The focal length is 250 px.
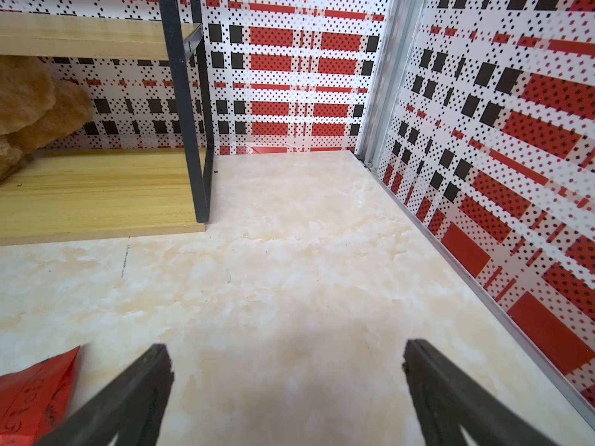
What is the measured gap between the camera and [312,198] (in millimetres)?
383

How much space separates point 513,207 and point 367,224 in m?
0.155

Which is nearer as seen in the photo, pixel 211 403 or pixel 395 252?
pixel 211 403

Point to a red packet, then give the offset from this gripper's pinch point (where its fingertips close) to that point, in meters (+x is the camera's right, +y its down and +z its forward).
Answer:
(16, 401), offset (-0.170, 0.054, 0.051)

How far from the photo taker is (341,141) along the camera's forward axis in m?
0.518

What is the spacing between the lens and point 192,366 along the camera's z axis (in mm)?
190

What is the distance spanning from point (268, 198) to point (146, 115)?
257mm

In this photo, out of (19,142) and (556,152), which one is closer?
(556,152)

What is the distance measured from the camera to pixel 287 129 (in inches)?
18.86

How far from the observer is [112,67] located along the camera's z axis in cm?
36.2

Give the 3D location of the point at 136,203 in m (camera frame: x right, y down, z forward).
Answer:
(-0.209, -0.024, 0.313)

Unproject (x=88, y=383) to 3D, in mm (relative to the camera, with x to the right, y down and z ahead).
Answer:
(-152, 108, 174)

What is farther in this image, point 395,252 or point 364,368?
point 395,252

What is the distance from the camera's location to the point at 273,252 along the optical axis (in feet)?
0.947

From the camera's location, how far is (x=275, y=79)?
16.78 inches

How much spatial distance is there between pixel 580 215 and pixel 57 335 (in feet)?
1.508

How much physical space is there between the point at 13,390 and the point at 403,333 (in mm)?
289

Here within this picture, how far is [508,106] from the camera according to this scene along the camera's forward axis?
0.927 feet
